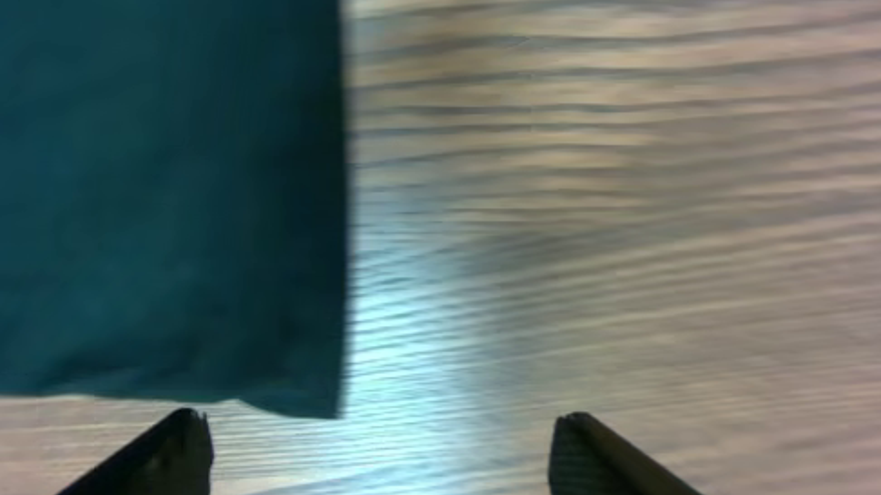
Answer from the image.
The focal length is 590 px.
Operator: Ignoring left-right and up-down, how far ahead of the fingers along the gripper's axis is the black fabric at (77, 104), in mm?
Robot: About 89 millimetres along the axis.
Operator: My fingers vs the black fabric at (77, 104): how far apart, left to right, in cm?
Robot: I'd say 8.4 centimetres left.
